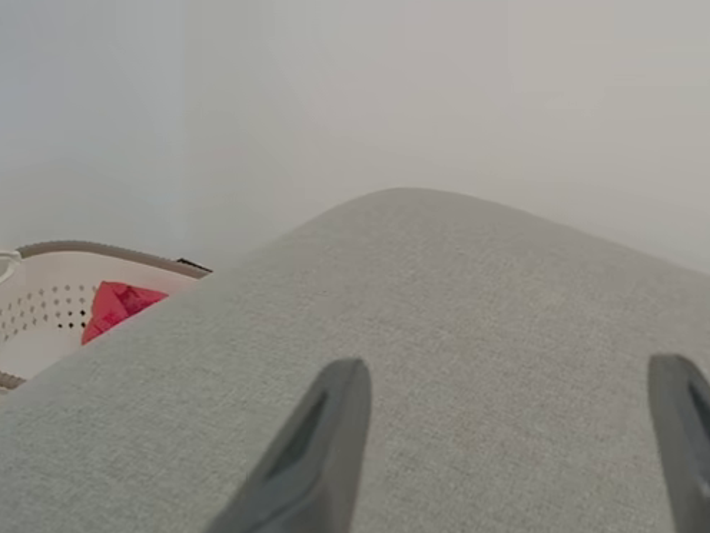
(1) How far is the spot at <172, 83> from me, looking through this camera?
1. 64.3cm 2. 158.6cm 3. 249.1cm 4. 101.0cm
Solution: 4.
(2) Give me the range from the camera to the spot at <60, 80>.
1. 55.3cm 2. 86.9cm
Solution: 2.
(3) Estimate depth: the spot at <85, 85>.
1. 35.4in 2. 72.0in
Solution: 1.
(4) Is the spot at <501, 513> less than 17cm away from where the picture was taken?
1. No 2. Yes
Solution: 1.
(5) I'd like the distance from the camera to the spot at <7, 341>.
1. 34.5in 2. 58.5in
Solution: 1.
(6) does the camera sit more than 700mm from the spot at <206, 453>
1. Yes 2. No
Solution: 2.
